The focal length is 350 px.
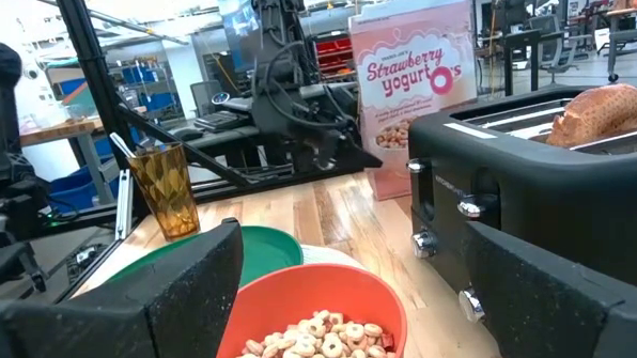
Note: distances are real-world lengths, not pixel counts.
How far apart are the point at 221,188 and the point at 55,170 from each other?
3.049 meters

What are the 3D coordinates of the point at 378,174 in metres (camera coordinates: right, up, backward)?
(0.105, 0.007, -0.600)

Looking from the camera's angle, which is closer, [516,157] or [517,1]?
[516,157]

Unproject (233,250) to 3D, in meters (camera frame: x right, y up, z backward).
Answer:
(-0.024, -0.020, -0.098)

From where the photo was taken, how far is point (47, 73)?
11.365 feet

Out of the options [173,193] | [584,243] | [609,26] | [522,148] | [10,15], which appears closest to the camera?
[584,243]

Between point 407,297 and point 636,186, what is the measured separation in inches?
8.82

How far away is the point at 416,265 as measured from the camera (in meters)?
0.414

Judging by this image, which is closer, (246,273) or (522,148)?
(522,148)

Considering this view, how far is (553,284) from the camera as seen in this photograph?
0.070m

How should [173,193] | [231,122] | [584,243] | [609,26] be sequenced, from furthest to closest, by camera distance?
[609,26] → [231,122] → [173,193] → [584,243]

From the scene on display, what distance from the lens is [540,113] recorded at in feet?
1.196

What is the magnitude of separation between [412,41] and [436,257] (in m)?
0.341

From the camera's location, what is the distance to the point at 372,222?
21.28 inches

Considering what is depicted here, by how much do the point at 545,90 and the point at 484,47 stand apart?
476.5cm

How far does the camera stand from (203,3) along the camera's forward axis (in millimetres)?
4258

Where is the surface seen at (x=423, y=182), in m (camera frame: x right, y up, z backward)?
(0.109, -0.003, -0.357)

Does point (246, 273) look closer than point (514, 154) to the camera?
No

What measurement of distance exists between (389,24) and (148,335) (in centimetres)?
54.9

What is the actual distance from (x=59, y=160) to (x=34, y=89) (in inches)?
38.68

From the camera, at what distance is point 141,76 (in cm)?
434.6

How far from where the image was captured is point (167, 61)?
173.76 inches

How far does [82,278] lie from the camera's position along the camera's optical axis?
1.747ft
